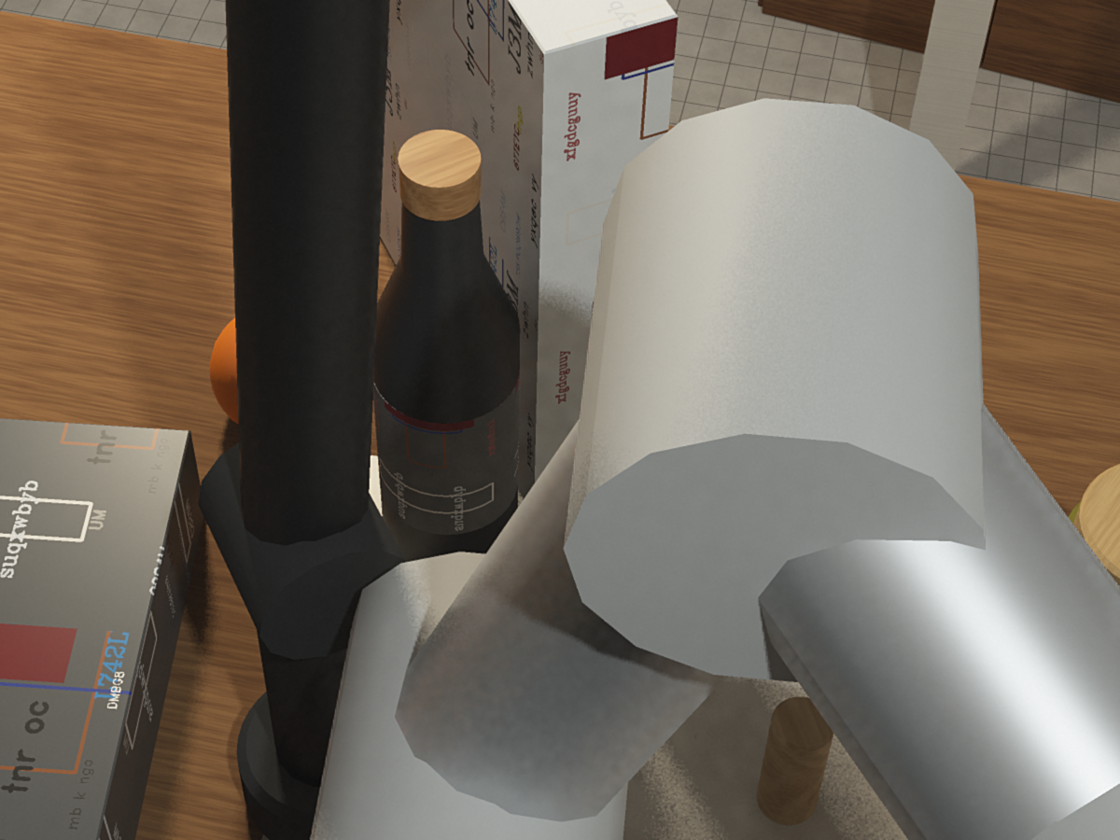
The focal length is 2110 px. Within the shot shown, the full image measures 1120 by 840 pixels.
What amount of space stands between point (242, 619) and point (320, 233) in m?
0.358

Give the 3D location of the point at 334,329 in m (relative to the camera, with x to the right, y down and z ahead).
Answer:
(-0.067, -0.027, 0.625)

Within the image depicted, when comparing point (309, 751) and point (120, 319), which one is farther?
point (120, 319)

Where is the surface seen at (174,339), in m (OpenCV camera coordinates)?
(-0.186, -0.039, 1.015)

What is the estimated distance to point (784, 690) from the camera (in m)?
0.897

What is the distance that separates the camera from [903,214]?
19.62 inches

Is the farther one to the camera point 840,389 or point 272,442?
point 272,442

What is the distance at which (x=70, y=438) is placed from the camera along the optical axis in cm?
90.1

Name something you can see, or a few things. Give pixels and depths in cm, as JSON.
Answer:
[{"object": "cylinder", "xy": [793, 762], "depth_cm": 81.7}]

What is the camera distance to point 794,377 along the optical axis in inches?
18.02

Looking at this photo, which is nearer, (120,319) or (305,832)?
(305,832)

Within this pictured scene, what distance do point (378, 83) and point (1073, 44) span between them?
2.050 meters

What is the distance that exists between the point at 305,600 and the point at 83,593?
7.16 inches

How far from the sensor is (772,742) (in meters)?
0.820

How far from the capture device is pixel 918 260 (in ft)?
1.612

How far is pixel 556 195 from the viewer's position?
79.6cm

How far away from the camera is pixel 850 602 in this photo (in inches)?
18.71

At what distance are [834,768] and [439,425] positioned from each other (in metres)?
0.218
